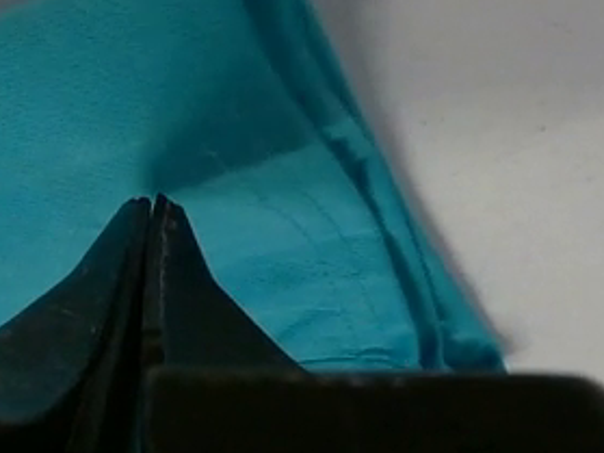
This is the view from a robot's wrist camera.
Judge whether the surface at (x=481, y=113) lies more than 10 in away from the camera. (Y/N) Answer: N.
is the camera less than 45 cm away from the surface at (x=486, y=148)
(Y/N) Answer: Y.
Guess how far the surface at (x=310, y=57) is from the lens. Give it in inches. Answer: 6.0 in.
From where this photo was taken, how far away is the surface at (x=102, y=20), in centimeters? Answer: 14.2 cm.
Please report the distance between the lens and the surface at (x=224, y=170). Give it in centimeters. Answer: 16.8 cm.
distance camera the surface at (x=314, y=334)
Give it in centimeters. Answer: 21.8 cm.
